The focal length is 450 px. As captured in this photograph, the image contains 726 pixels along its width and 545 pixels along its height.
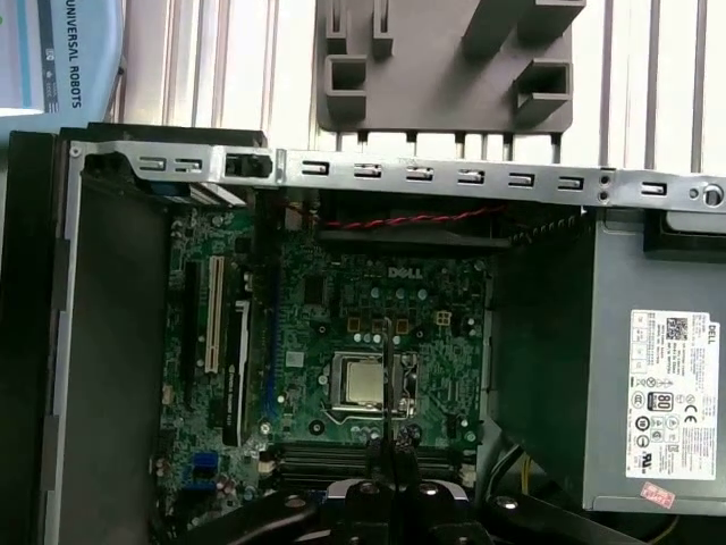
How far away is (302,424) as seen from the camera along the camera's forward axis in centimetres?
34.2

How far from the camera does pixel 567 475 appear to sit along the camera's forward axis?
220mm

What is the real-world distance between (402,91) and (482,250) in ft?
0.61

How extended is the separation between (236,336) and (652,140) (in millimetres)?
361

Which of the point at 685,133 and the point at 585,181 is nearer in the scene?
the point at 585,181

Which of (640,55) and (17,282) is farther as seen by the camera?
(640,55)

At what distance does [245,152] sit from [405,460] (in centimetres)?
13.6

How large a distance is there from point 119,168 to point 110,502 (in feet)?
0.68

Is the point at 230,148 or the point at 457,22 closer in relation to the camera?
the point at 230,148

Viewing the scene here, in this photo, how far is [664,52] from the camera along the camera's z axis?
0.37 m

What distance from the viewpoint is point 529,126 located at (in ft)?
1.18

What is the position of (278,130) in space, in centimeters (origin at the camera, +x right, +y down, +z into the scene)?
(-6.8, -11.8, 36.0)

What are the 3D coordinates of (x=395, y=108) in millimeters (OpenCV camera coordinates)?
(26, -135, 358)

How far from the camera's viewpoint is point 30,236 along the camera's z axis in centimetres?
18.5

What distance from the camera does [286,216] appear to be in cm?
31.9

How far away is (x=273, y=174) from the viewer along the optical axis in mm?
189

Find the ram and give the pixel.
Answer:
(386, 375)

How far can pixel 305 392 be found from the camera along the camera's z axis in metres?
0.34
